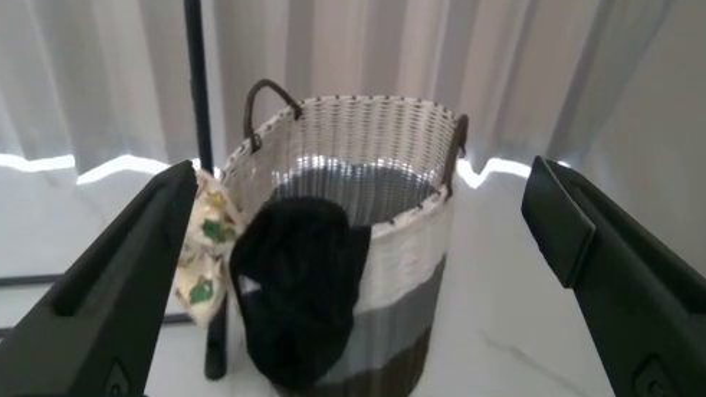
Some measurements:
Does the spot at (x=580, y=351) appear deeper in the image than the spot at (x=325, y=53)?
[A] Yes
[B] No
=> [B] No
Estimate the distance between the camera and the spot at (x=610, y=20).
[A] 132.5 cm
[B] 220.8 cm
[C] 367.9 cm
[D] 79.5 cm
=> [A] 132.5 cm
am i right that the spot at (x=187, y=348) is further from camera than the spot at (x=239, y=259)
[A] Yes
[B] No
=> [A] Yes
